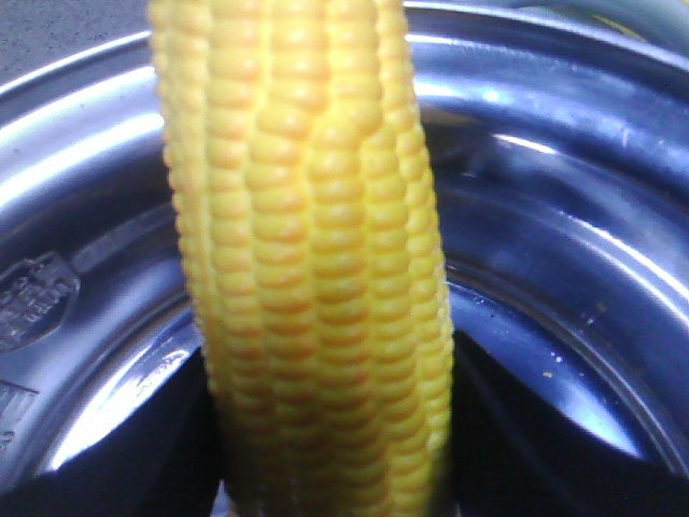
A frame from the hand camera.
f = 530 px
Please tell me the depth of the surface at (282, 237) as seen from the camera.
77 mm

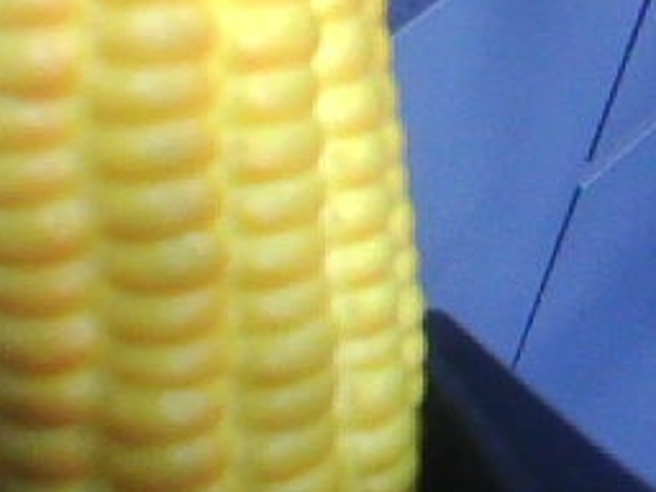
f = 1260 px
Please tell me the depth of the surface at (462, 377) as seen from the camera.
100 mm

